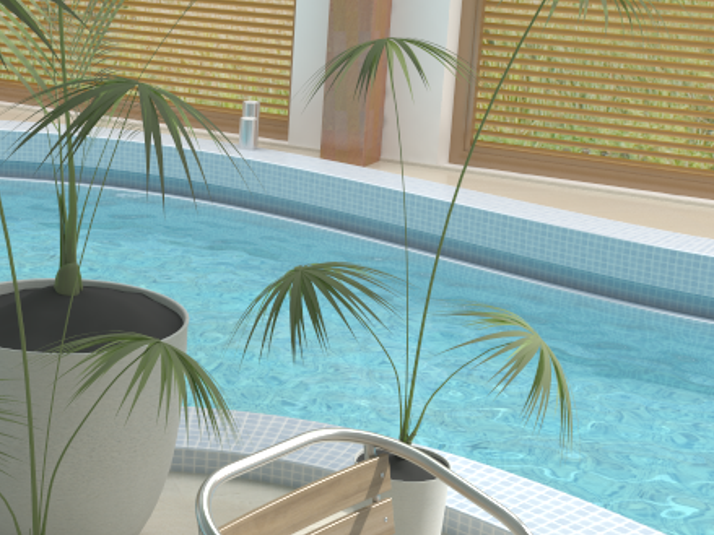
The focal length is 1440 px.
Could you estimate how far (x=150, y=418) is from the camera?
3.59 m

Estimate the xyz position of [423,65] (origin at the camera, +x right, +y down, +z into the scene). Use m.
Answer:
(0.41, -1.28, 9.21)

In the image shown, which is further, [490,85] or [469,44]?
[490,85]

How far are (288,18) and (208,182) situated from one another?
1.63 m

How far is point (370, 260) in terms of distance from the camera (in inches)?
315

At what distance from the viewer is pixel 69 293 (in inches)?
144

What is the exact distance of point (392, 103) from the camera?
9.34 metres

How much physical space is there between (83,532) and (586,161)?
6102 mm

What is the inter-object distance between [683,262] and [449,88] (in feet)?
8.23

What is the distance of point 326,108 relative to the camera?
9.21 m

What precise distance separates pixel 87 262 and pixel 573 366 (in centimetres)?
262

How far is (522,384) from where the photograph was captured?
244 inches

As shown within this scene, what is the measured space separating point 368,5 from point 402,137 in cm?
91

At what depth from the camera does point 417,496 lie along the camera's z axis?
367 centimetres

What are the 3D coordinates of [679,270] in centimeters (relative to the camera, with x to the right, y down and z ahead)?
(156, 1, 732)

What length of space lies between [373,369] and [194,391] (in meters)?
3.36

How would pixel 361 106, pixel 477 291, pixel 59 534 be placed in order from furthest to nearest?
pixel 361 106 > pixel 477 291 > pixel 59 534

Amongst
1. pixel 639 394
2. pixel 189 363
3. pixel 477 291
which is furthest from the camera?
pixel 477 291

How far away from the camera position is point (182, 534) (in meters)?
3.99

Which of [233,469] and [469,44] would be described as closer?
[233,469]

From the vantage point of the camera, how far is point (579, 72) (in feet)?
54.3

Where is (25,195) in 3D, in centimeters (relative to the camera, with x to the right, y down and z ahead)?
(-209, -45, 894)

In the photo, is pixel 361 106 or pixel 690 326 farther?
pixel 361 106
